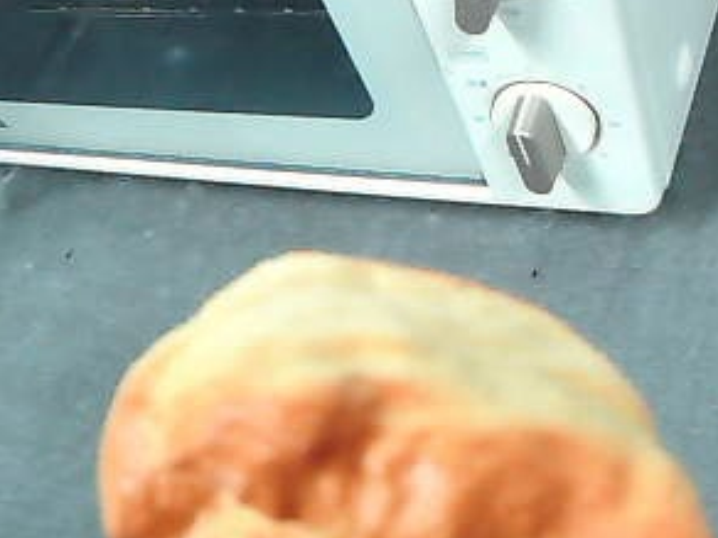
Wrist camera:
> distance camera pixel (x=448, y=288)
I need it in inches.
4.1
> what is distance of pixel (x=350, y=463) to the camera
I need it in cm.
7.9
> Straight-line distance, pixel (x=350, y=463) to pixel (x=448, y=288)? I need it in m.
0.028
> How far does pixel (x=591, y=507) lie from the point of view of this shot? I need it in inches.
3.2
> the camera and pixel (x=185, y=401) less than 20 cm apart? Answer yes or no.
Yes
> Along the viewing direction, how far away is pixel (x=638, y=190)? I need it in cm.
38.5
